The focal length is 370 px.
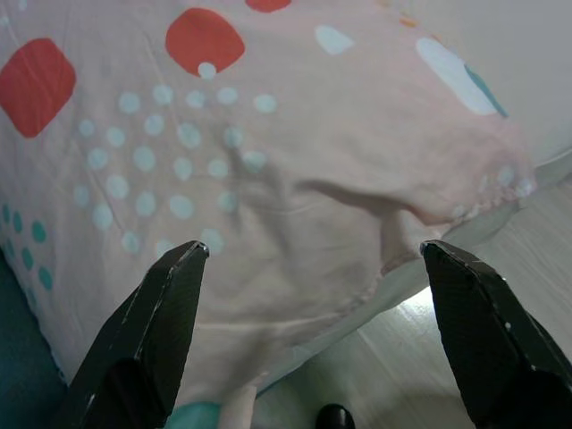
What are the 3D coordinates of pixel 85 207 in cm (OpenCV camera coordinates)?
(-10.5, -0.3, 18.8)

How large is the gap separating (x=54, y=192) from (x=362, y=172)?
6.45 inches

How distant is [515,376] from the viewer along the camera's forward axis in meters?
0.068

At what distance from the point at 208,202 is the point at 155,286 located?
107 millimetres

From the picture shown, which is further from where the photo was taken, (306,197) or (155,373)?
(306,197)

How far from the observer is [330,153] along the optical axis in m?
0.197

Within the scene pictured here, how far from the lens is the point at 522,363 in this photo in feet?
0.219

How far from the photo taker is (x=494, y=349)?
0.074 meters

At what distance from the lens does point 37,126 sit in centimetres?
20.7

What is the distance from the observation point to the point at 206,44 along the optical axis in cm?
20.9

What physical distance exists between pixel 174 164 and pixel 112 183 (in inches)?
1.35

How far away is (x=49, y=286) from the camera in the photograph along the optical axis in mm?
188

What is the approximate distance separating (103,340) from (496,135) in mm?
262

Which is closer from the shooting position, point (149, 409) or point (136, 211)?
point (149, 409)

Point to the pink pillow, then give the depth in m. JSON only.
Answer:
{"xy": [267, 161], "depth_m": 0.191}

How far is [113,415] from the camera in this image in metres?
0.066

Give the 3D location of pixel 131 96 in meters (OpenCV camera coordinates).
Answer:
(-0.087, -0.065, 0.202)

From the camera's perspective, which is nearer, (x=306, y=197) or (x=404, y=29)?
(x=306, y=197)
